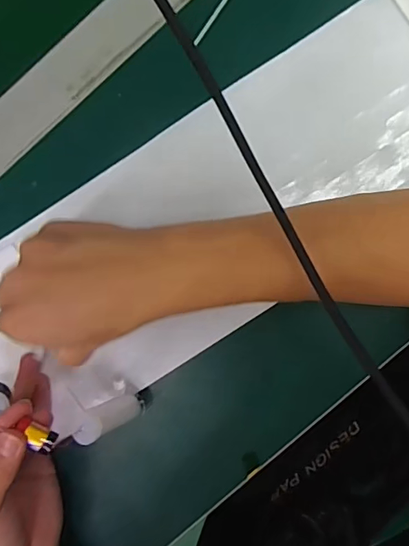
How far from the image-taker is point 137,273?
264 millimetres

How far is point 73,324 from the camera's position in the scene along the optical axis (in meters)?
0.269

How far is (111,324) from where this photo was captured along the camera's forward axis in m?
0.272

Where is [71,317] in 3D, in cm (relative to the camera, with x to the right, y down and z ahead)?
(-7.3, 2.5, 26.7)

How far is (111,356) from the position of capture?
360mm

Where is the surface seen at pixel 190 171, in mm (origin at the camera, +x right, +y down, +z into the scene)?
(-9, -74, 347)

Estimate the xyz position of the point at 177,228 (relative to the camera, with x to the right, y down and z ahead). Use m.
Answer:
(-0.014, -0.025, 0.267)

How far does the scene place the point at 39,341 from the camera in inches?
10.85

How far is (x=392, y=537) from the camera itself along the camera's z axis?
0.739 feet

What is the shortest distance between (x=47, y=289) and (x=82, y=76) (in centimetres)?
17.6

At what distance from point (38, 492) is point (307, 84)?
1.151ft

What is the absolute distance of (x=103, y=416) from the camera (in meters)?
0.319

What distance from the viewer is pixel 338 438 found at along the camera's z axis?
356 millimetres

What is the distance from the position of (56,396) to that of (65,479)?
6.6 cm

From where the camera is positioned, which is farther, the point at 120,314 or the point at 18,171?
the point at 18,171

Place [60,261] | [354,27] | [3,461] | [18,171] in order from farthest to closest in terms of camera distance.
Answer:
[18,171] → [354,27] → [3,461] → [60,261]

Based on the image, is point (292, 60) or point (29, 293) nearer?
point (29, 293)

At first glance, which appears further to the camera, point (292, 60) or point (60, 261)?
point (292, 60)

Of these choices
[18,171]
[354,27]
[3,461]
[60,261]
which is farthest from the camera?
[18,171]

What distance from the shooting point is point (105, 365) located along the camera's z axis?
0.360m

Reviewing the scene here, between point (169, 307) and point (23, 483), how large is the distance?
0.188m

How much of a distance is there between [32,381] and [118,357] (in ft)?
0.206

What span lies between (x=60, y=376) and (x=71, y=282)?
126 mm
